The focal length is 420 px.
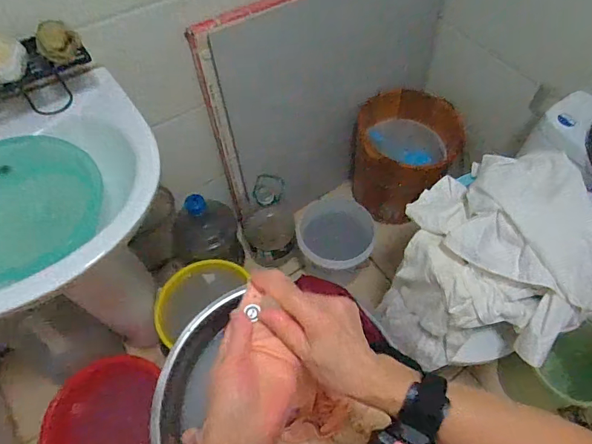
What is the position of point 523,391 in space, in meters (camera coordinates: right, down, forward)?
(0.598, 0.445, 1.052)

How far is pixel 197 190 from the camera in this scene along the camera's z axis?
1376 millimetres

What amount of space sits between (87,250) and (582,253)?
97.5 cm

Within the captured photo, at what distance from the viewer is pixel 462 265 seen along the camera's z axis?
0.893 metres

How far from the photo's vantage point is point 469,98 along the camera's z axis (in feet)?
5.007

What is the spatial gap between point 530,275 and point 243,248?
3.048 feet

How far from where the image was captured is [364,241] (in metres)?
1.466

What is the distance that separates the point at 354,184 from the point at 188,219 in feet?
2.027

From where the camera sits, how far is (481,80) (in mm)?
1476

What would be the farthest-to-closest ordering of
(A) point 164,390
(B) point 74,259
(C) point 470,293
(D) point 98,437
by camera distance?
(D) point 98,437 → (C) point 470,293 → (A) point 164,390 → (B) point 74,259

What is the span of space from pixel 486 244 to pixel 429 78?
0.951 metres

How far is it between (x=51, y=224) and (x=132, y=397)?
583 millimetres

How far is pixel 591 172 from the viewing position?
0.981 meters

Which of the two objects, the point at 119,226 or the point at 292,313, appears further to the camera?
the point at 119,226

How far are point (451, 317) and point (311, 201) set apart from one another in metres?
0.697

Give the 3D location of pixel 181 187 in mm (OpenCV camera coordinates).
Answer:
(-357, -109, 1330)

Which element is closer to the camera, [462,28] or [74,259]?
[74,259]

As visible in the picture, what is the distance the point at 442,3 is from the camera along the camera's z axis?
4.758ft

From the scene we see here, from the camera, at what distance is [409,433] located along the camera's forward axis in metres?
0.365

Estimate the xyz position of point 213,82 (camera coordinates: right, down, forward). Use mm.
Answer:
(-211, -362, 1096)

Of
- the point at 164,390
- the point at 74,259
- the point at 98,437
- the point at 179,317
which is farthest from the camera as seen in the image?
the point at 179,317

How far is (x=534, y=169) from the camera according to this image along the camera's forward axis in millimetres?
917

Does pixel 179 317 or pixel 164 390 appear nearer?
pixel 164 390
